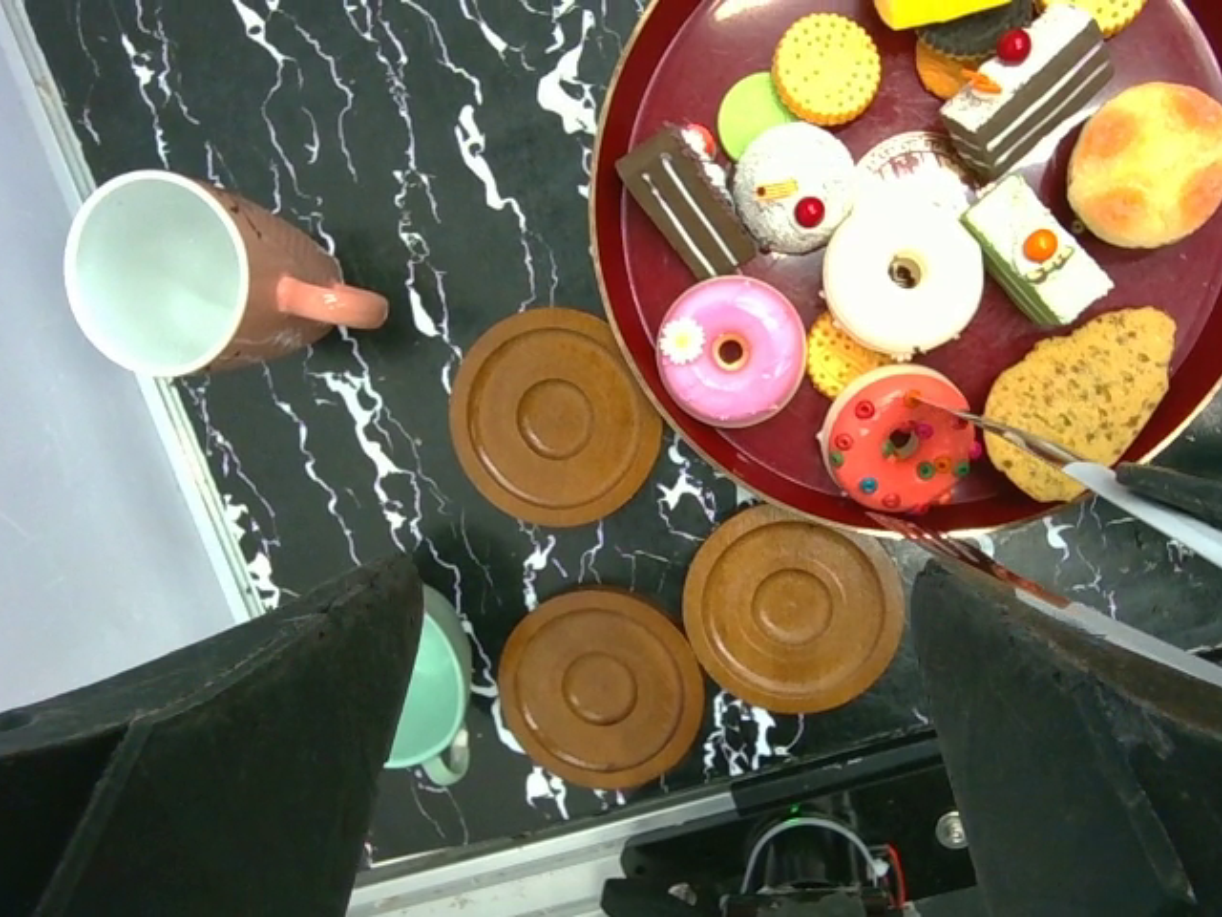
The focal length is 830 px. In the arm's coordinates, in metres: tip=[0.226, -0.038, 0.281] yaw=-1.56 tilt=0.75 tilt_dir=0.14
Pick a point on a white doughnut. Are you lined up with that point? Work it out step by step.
White doughnut: pixel (902, 272)
Where the gripper would land, going straight down: (731, 432)
Gap right in the image ≈ 0.076 m
Gap up in the image ≈ 0.075 m
Image right, in the arm's axes = (cos(yaw), sin(yaw)) = (cos(-1.56), sin(-1.56)) = (0.011, -1.000)
Image up, in the arm's axes = (-sin(yaw), cos(yaw)) = (1.000, 0.011)
Move = gap right × image right + gap up × image up = 0.076 × (0.011, -1.000) + 0.075 × (1.000, 0.011) = (0.076, -0.075) m
Target = tip + move = (0.226, -0.038) + (0.076, -0.075) = (0.302, -0.113) m
Distance to move = √(0.076² + (-0.075)²) = 0.107 m
Lined up (within 0.02 m)? 0.107 ≥ 0.02, so no
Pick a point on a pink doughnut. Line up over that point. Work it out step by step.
Pink doughnut: pixel (734, 325)
Where the gripper would land, going straight down: (731, 432)
Gap right in the image ≈ 0.002 m
Gap up in the image ≈ 0.050 m
Image right, in the arm's axes = (cos(yaw), sin(yaw)) = (cos(-1.56), sin(-1.56)) = (0.011, -1.000)
Image up, in the arm's axes = (-sin(yaw), cos(yaw)) = (1.000, 0.011)
Move = gap right × image right + gap up × image up = 0.002 × (0.011, -1.000) + 0.050 × (1.000, 0.011) = (0.050, -0.001) m
Target = tip + move = (0.226, -0.038) + (0.050, -0.001) = (0.276, -0.039) m
Distance to move = √(0.050² + (-0.001)²) = 0.050 m
Lined up before the move (within 0.02 m)? 0.050 ≥ 0.02, so no
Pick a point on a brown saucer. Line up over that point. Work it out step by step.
Brown saucer: pixel (552, 419)
Where the gripper would land, going straight down: (731, 432)
Gap right in the image ≈ -0.090 m
Gap up in the image ≈ 0.005 m
Image right, in the arm's axes = (cos(yaw), sin(yaw)) = (cos(-1.56), sin(-1.56)) = (0.011, -1.000)
Image up, in the arm's axes = (-sin(yaw), cos(yaw)) = (1.000, 0.011)
Move = gap right × image right + gap up × image up = -0.090 × (0.011, -1.000) + 0.005 × (1.000, 0.011) = (0.004, 0.090) m
Target = tip + move = (0.226, -0.038) + (0.004, 0.090) = (0.230, 0.052) m
Distance to move = √(0.004² + 0.090²) = 0.090 m
Lined up before the move (within 0.02 m)? 0.090 ≥ 0.02, so no
